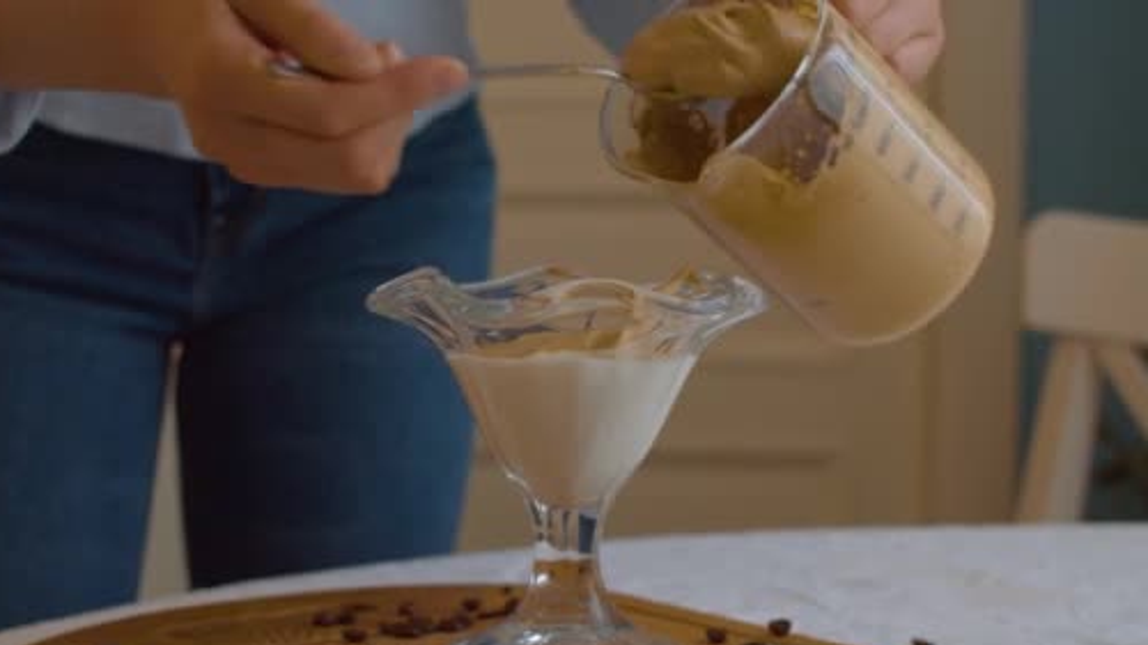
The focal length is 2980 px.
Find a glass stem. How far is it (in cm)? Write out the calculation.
Position in the image: (568, 570)
Edge pixels: (565, 510), (568, 625)
Size in the image = √((568 - 565)² + (625 - 510)²) = 115 px
Actual size ≈ 4.3 cm
Depth = focal length · actual size / size in the image = 2980 · 4.3 / 115 = 111.4 cm
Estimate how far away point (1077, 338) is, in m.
1.68
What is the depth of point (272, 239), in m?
1.34
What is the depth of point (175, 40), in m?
1.10
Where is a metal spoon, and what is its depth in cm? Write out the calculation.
Position in the image: (508, 70)
Edge pixels: (269, 65), (683, 97)
Size in the image = √((683 - 269)² + (97 - 65)²) = 415 px
Actual size ≈ 15.0 cm
Depth = focal length · actual size / size in the image = 2980 · 15.0 / 415 = 107.7 cm
